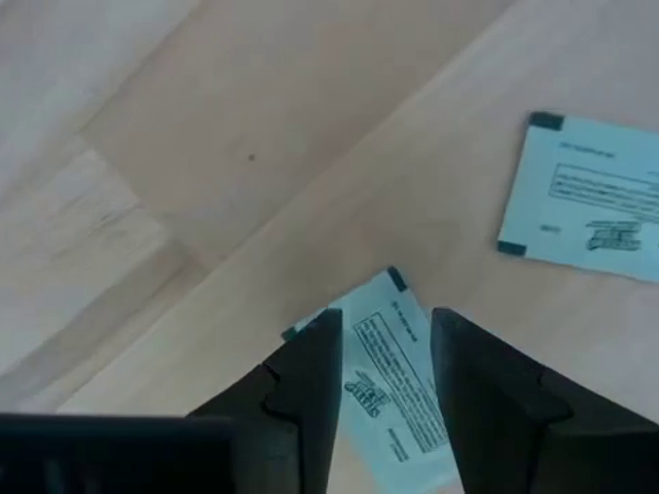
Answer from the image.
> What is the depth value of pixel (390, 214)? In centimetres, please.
It's 11.1 centimetres away.
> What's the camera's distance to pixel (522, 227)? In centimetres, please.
I'd say 11.0 centimetres.
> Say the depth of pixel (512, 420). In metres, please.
Estimated at 0.063 metres.
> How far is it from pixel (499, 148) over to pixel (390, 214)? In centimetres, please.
Straight line: 3.1 centimetres.
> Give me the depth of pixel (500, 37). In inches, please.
4.1 inches, roughly.
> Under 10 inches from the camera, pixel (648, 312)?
yes
